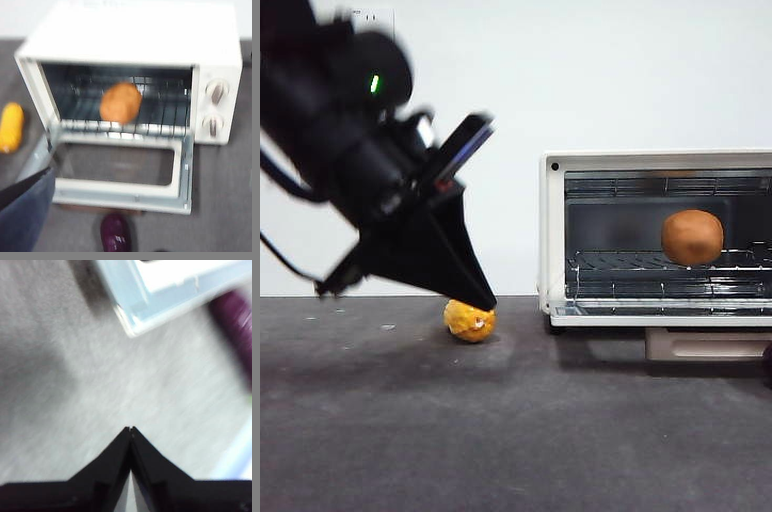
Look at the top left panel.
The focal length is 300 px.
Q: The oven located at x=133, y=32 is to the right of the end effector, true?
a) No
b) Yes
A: a
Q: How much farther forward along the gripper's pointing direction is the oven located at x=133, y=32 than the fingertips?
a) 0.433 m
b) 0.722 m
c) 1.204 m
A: a
